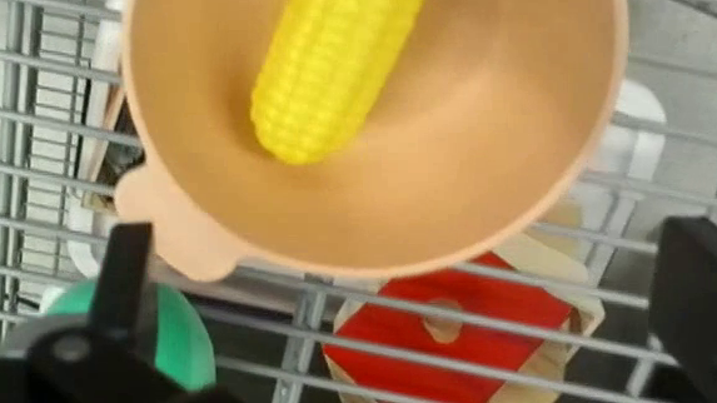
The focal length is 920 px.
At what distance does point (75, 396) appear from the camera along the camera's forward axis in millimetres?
102

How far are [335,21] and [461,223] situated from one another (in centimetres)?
6.7

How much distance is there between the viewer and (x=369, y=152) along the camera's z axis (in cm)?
28.6

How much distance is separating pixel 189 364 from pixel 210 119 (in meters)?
0.102

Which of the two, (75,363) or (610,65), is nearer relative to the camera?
(75,363)

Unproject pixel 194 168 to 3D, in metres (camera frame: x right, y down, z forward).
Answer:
(-0.044, -0.009, 0.245)

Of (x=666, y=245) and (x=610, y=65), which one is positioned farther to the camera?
(x=610, y=65)

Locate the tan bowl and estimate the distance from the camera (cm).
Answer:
[511,86], 26.5 cm

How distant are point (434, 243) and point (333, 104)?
4.9 cm

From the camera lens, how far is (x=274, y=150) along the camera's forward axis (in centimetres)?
27.3

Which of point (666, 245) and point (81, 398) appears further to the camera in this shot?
point (666, 245)

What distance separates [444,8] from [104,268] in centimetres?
16.3

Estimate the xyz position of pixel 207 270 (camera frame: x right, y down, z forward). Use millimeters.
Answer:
(-41, 19, 247)

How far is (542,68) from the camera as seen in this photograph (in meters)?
0.253

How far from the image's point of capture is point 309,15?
0.821 feet

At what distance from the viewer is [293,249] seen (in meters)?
0.253

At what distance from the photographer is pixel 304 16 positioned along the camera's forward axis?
0.252m

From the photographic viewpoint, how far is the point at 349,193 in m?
0.280
